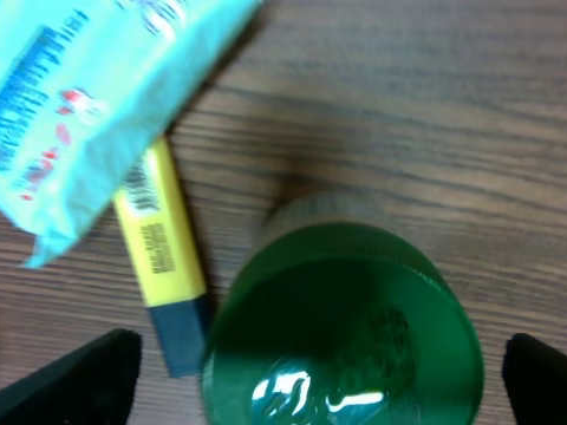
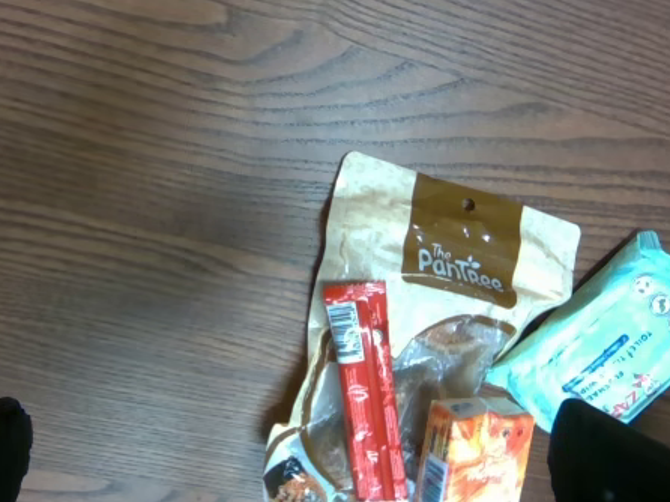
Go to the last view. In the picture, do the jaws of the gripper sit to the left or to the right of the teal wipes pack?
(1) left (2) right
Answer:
(1)
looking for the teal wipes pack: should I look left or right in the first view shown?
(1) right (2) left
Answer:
(2)
